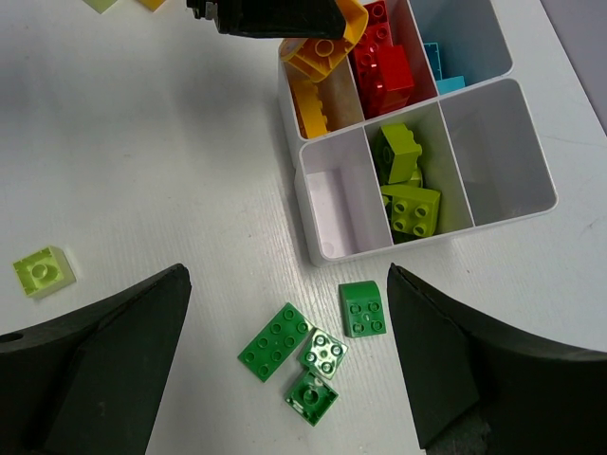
[request] Is the spot at 296,281 less than 17 cm from the camera? Reply YES or NO.
[reply] NO.
[request] i need the depth for the spot at 208,160
[reply] 35.6 cm.
[request] the spot at 390,89 vs the spot at 588,341, which is further away
[reply] The spot at 588,341.
[request] Give me the depth of the spot at 107,247.
[reply] 33.0 cm.
[request] Depth of the spot at 124,378 from the viewer?
[reply] 9.7 cm.
